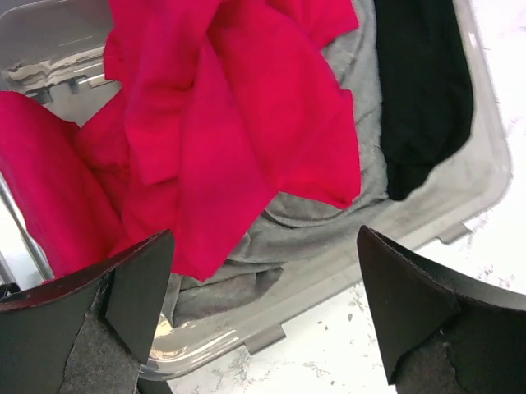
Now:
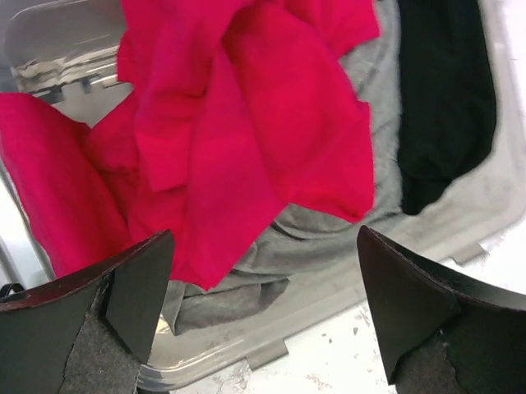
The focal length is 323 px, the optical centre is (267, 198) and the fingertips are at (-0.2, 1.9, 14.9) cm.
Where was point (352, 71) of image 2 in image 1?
[333, 61]
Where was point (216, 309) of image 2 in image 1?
[213, 300]
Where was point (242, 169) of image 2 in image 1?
[232, 159]
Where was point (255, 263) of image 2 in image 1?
[248, 253]
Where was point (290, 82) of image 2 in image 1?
[274, 73]
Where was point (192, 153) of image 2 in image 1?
[183, 144]
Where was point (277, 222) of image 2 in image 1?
[268, 212]
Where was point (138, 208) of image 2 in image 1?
[131, 203]
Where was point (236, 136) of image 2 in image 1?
[224, 126]
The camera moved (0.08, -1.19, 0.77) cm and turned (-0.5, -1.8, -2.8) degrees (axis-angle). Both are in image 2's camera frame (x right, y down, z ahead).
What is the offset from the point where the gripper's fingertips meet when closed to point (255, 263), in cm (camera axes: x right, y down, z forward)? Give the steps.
In image 1: (248, 253)
Lens distortion: small
Corrected for the turn = (248, 253) rotated by (0.5, 1.8, 2.8) degrees = (256, 249)
Shift in y = 249 - 263 = -14 px
Pixels from centre = 249 - 198 = 51 px
Depth = (focal length · move down - pixels from centre · move ahead) / shift = (323 · (-1.19) - 51 · 0.77) / (-14) = (-384.37 - 39.27) / (-14) = -423.64 / (-14) = 30.3 cm
Right of the camera = (x - centre x) · depth / focal length = (255 - 267) · 30.3 / 323 = -1.1 cm
Down from the camera = (y - centre y) · depth / focal length = (263 - 198) · 30.3 / 323 = 6.1 cm
Offset = (right, down, depth) - fingertips = (-1.1, 6.1, 30.3) - (-0.2, 1.9, 14.9) = (-0.9, 4.2, 15.4) cm
Would the fingertips close on that exact spot? no
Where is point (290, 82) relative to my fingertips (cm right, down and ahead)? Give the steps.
In image 1: (274, 73)
Lens distortion: small
Corrected for the turn = (274, 73) rotated by (0.5, 1.8, 2.8) degrees = (290, 70)
Shift in y = 70 - 82 = -12 px
Pixels from centre = 70 - 198 = -128 px
Depth = (focal length · move down - pixels from centre · move ahead) / shift = (323 · (-1.19) - (-128) · 0.77) / (-12) = (-384.37 - (-98.56)) / (-12) = -285.81 / (-12) = 23.8 cm
Right of the camera = (x - centre x) · depth / focal length = (290 - 267) · 23.8 / 323 = 1.7 cm
Down from the camera = (y - centre y) · depth / focal length = (82 - 198) · 23.8 / 323 = -8.5 cm
Offset = (right, down, depth) - fingertips = (1.7, -8.5, 23.8) - (-0.2, 1.9, 14.9) = (1.9, -10.4, 8.9) cm
Would the fingertips close on that exact spot? no
